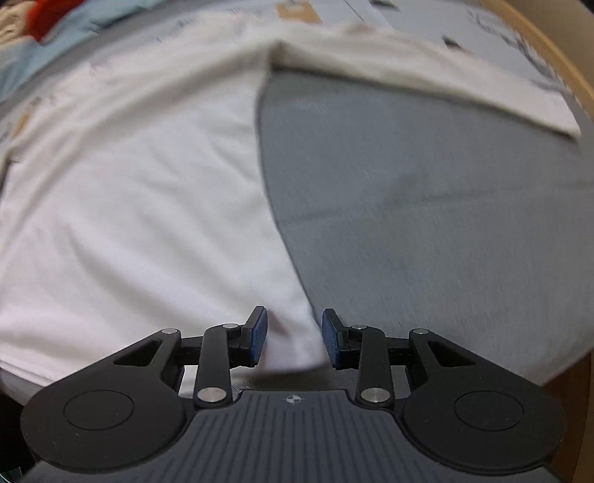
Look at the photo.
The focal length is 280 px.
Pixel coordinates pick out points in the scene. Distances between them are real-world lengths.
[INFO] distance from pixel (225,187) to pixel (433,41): 399 mm
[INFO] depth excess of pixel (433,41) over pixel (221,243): 100 mm
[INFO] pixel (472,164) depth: 221 mm
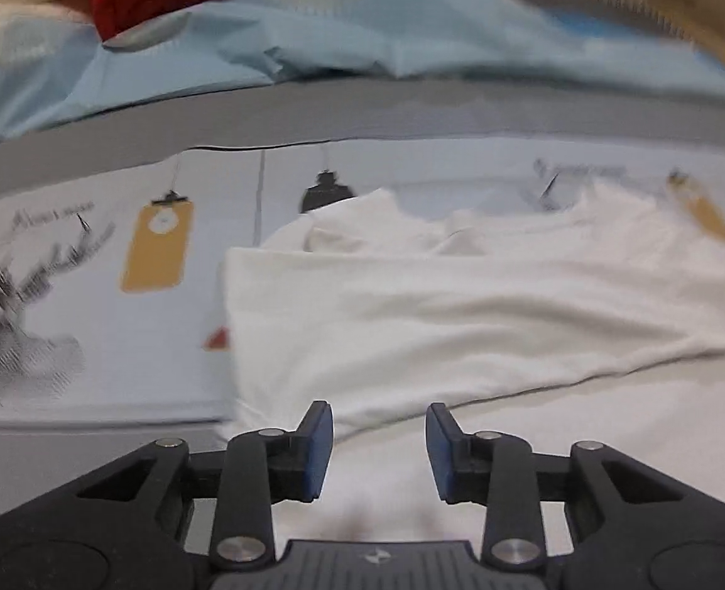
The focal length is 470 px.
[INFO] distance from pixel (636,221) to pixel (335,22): 486 mm
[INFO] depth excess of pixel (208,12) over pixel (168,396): 267 mm
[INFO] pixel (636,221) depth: 430 mm
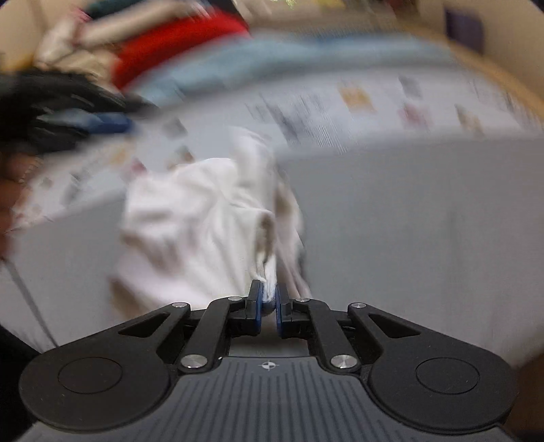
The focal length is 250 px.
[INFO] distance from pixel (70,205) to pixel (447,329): 828 mm
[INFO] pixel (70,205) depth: 546 mm
